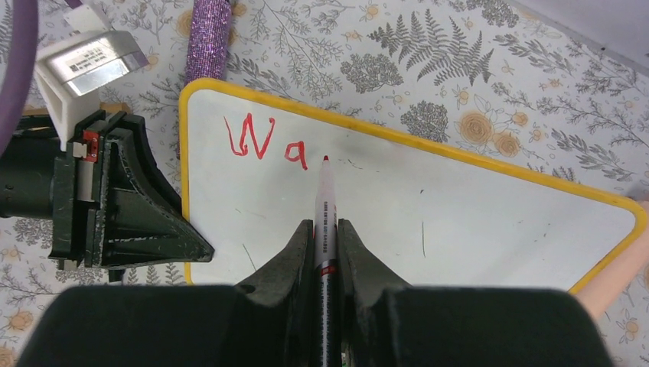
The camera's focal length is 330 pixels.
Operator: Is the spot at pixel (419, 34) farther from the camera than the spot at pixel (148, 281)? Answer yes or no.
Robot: yes
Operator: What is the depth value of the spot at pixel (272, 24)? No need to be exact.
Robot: about 400 mm
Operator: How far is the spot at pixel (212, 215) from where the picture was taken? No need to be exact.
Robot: about 254 mm
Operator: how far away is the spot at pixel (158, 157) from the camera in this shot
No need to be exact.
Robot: about 360 mm
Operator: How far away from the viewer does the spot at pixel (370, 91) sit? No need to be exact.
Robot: about 390 mm
